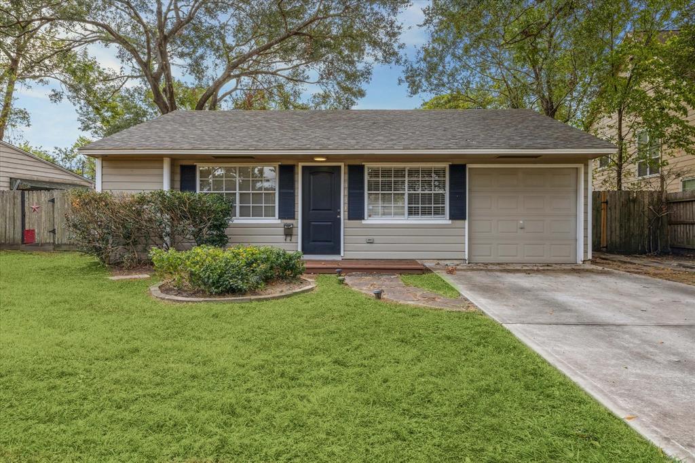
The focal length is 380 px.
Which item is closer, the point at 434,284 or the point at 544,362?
the point at 544,362

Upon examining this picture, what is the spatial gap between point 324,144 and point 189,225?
10.2ft

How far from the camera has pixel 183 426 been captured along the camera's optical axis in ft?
6.45

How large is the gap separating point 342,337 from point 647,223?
11.1 meters

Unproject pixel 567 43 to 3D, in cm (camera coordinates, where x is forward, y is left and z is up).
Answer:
(1350, -786, 674)

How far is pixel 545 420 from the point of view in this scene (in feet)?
6.52

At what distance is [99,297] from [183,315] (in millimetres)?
1623

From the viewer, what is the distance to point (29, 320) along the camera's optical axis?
3.80 m

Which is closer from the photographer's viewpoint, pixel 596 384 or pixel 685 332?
pixel 596 384

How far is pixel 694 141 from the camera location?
10492 mm

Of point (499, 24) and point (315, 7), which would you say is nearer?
point (499, 24)

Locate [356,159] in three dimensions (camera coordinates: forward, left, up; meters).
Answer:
(8.19, -0.20, 1.56)

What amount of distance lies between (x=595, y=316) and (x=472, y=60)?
46.0ft

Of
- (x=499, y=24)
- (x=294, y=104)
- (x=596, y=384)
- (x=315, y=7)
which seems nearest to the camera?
(x=596, y=384)

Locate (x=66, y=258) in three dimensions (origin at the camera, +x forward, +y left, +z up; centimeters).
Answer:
(850, 634, -62)

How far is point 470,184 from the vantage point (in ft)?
26.9

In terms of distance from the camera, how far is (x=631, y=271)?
7.17 meters

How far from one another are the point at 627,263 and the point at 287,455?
950 cm

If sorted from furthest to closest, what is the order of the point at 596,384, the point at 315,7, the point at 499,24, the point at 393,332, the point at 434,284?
the point at 315,7
the point at 499,24
the point at 434,284
the point at 393,332
the point at 596,384

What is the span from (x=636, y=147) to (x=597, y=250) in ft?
14.3

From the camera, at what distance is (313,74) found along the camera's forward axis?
17.4 meters

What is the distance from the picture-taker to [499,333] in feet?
10.9

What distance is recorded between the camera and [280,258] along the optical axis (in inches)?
215
